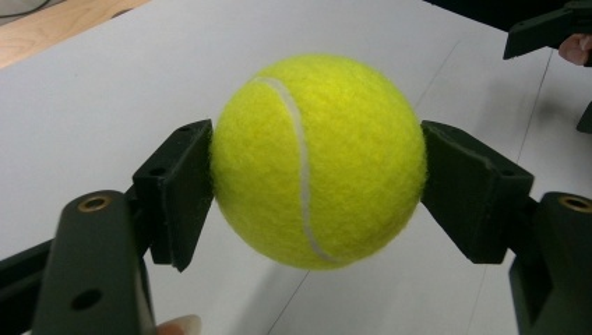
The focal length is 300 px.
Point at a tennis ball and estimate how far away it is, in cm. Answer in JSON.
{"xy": [319, 147], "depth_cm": 7.7}
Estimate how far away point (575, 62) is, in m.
0.25
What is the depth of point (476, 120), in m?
0.27
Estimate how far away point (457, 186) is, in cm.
8.5
